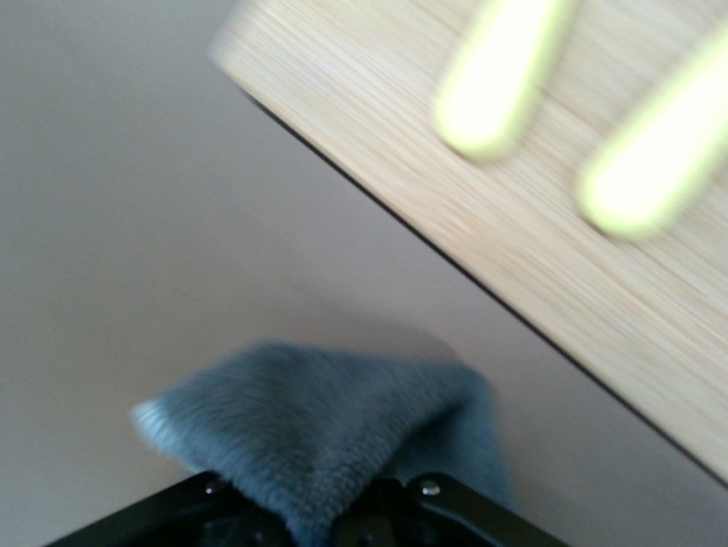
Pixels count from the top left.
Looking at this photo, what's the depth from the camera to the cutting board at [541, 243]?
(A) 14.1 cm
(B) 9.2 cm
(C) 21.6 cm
A
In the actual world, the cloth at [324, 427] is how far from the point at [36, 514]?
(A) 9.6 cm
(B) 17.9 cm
B
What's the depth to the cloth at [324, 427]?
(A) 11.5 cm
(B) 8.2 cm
A
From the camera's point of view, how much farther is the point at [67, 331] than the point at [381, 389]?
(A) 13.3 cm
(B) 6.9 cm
B
